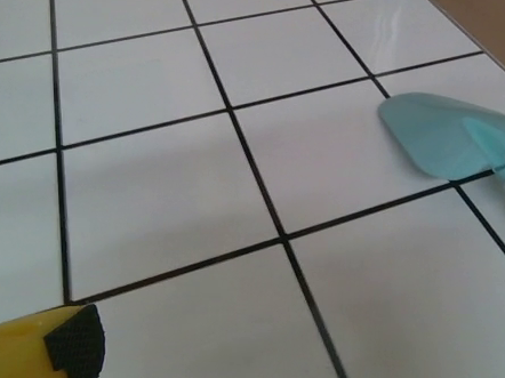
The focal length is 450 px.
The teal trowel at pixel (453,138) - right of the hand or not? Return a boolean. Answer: True
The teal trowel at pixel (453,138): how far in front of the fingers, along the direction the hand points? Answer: 15.6 cm.
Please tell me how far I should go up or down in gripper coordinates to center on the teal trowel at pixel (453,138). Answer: Down by 2.4 cm.
